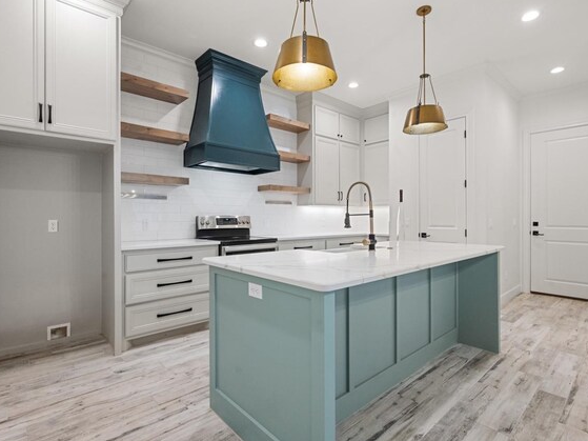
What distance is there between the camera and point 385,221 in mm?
5829

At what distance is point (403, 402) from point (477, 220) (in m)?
2.65

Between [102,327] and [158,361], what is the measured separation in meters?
0.90

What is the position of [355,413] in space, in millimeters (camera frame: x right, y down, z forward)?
(358, 1130, 1986)

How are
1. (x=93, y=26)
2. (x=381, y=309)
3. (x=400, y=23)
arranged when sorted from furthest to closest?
1. (x=400, y=23)
2. (x=93, y=26)
3. (x=381, y=309)

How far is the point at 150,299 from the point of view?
9.76 ft

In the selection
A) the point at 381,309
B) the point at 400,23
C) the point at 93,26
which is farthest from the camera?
the point at 400,23

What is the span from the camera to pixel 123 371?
2.53m

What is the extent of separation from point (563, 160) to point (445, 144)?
1775 millimetres

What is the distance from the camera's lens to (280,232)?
16.0 ft

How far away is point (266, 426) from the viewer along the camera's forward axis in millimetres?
1638

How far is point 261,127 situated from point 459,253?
2.66 m

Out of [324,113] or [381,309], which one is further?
[324,113]

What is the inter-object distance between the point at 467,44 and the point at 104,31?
11.2 feet

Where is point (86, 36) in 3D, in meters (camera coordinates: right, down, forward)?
(-1.63, -1.44, 2.64)

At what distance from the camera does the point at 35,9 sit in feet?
7.90

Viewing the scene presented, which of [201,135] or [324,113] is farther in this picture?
[324,113]

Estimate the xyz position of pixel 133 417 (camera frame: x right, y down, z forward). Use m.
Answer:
(-0.93, 1.14, 1.95)

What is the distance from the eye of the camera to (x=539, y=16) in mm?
3028

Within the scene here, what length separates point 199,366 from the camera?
103 inches

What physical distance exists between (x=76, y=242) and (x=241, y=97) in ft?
7.54

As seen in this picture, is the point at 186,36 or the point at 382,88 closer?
the point at 186,36

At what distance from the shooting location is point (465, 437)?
1.78 metres
